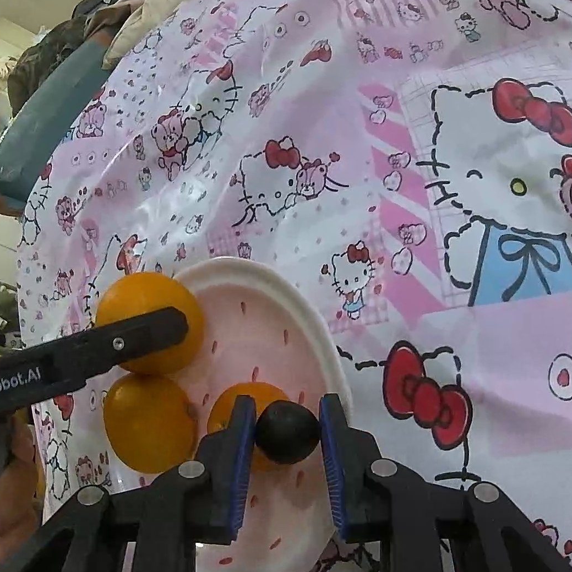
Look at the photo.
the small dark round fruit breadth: 0.022 m
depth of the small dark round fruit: 0.110 m
